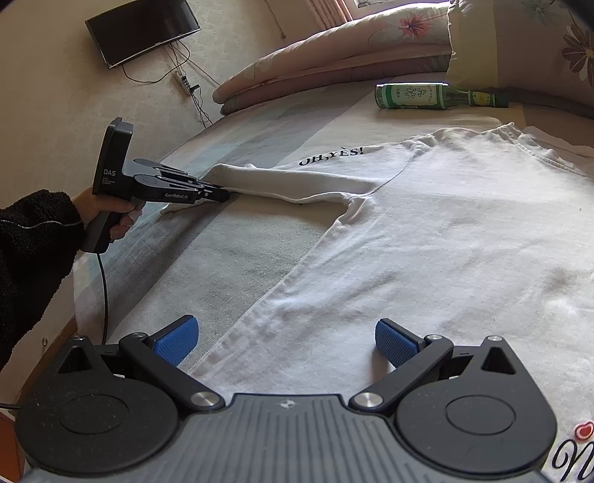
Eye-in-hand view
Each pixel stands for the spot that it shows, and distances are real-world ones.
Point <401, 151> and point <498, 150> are 0.123 metres apart.
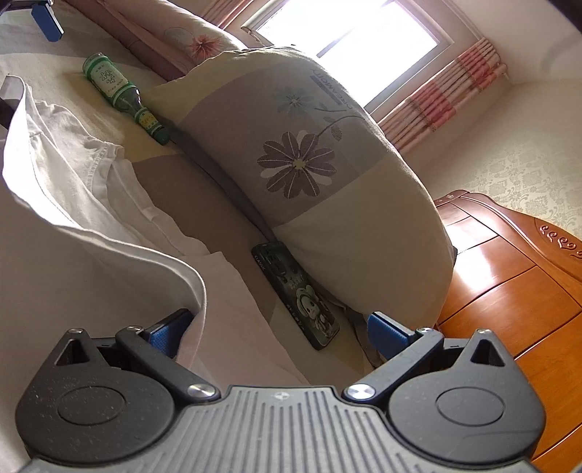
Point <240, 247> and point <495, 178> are 1.619 metres apart.
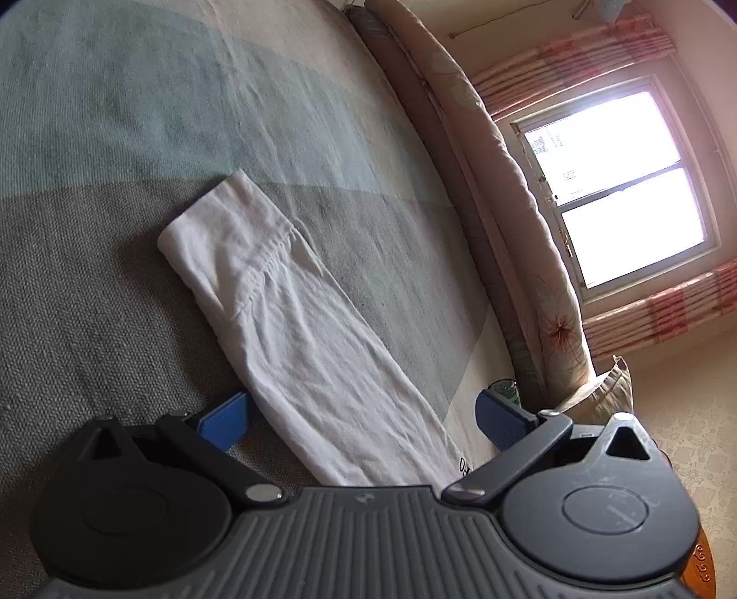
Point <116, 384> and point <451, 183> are 0.790 metres apart.
